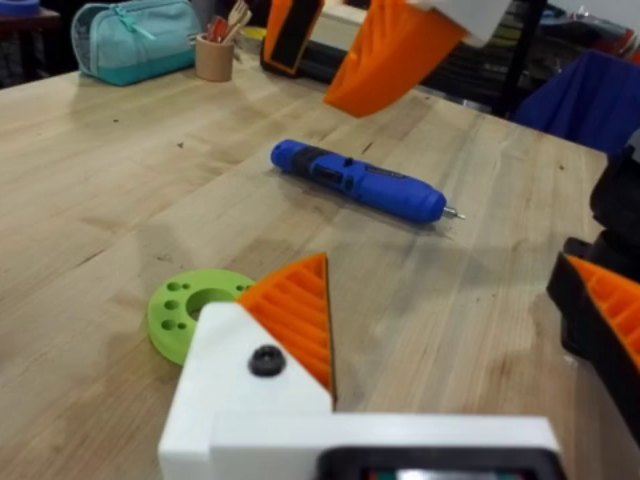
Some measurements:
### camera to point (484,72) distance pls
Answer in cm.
About 156.2 cm.

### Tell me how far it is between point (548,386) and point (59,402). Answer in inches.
About 13.6 in.

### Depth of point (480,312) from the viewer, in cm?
About 43.3 cm.

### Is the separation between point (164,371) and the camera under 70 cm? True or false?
True.

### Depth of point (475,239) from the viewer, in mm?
About 534 mm.

